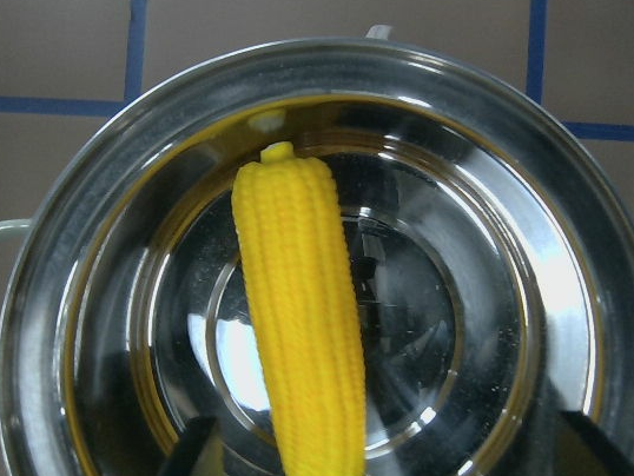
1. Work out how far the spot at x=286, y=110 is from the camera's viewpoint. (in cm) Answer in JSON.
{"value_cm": 21.2}
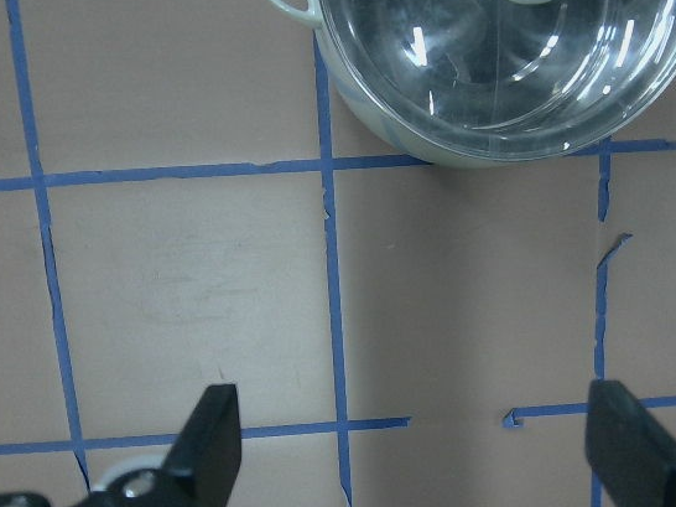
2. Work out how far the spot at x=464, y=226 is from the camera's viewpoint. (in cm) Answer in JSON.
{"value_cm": 50.1}
